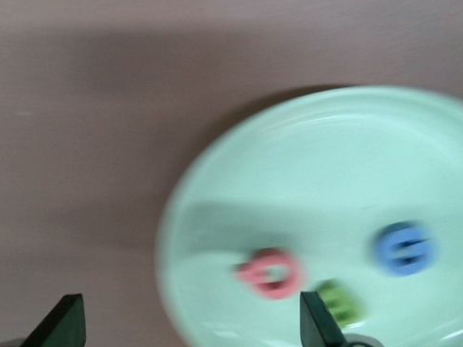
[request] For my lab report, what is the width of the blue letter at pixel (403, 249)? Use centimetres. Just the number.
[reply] 2.8
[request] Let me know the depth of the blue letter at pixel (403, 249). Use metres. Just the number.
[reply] 0.204
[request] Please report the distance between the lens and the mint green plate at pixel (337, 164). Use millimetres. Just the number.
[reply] 194
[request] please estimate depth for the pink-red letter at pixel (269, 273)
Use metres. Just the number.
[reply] 0.219
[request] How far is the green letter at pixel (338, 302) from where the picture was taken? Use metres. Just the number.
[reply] 0.218
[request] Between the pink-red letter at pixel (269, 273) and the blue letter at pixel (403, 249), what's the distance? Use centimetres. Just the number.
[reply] 7.7
